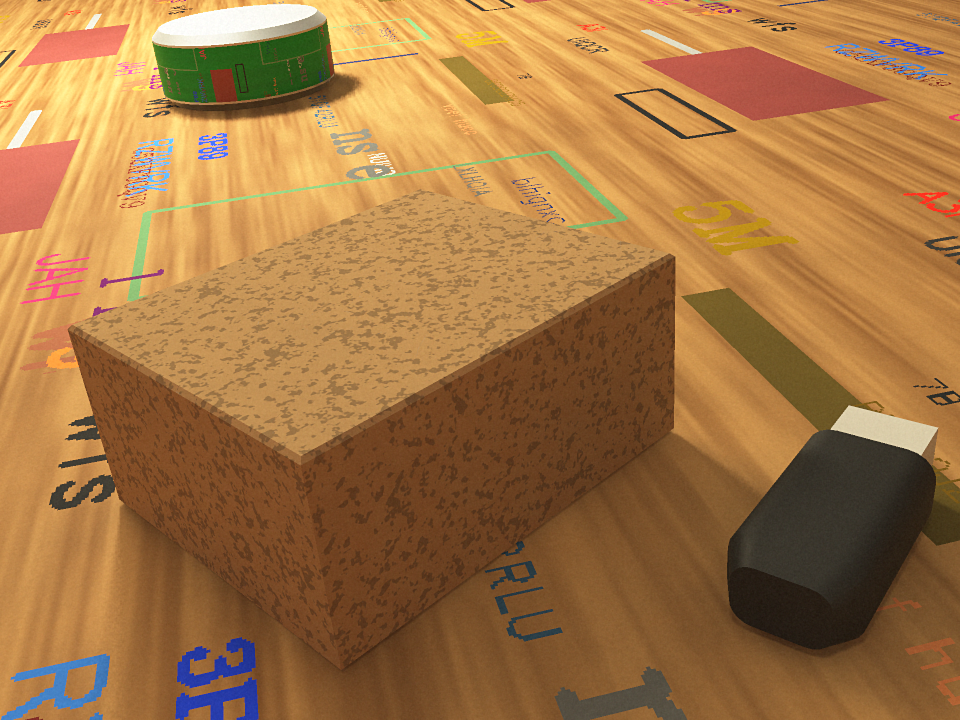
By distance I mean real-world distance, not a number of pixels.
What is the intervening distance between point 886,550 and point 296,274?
114 mm

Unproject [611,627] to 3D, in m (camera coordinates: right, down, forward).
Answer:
(0.021, 0.042, 0.161)

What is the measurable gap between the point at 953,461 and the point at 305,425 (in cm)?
12.3

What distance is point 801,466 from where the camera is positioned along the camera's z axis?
0.552ft

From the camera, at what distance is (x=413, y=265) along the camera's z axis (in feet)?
0.64

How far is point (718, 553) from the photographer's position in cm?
17.4

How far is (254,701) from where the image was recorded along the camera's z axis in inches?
6.03

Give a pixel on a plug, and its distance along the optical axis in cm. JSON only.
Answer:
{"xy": [834, 530], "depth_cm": 15.3}

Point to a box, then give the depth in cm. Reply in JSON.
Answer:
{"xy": [381, 403], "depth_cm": 15.0}

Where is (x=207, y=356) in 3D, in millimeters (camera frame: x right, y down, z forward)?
(-45, -1, 168)

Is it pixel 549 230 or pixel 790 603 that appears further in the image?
pixel 549 230

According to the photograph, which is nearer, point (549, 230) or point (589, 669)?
point (589, 669)

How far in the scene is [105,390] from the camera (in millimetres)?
182

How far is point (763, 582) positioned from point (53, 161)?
0.37 m

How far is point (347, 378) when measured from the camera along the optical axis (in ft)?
0.52

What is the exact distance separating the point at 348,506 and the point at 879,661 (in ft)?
0.27

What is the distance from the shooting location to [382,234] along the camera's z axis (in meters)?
0.21

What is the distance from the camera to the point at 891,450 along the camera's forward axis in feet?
0.56

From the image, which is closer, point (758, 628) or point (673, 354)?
point (758, 628)
